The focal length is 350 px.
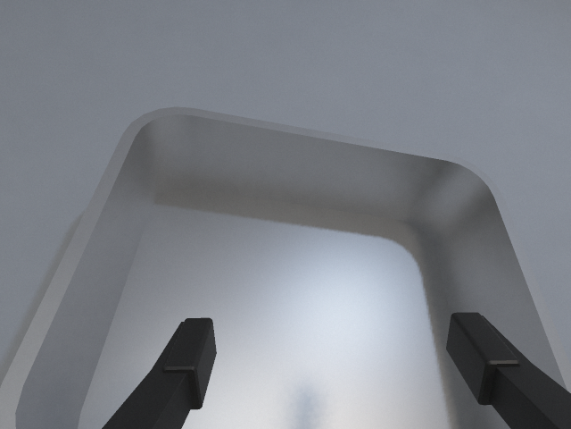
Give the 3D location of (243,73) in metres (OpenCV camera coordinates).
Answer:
(-0.036, -0.119, 0.299)

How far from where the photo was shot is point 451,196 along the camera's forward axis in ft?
0.664

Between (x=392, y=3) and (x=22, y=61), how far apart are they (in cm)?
40.1

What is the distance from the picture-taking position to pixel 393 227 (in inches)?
8.95

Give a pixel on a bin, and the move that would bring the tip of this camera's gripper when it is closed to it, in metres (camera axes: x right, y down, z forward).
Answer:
(280, 281), offset (-0.016, 0.003, 0.090)

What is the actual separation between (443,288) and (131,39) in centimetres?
30.7

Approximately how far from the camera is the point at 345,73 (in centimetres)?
32.7

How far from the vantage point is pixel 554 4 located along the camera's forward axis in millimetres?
546

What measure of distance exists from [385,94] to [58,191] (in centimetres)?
26.8

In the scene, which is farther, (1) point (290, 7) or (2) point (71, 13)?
(1) point (290, 7)

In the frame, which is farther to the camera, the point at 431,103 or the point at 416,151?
the point at 431,103

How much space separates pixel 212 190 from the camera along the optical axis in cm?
21.8

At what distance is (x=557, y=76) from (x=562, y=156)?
15.5 cm

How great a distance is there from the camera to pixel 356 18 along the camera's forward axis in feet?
1.304

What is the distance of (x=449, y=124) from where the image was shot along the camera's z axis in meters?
0.310

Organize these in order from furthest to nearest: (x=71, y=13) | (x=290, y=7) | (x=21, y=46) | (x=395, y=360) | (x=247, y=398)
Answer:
(x=290, y=7), (x=71, y=13), (x=21, y=46), (x=395, y=360), (x=247, y=398)

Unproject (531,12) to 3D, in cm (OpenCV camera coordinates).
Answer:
(35.5, -29.2, 51.0)

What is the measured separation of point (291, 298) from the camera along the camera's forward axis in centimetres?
18.7
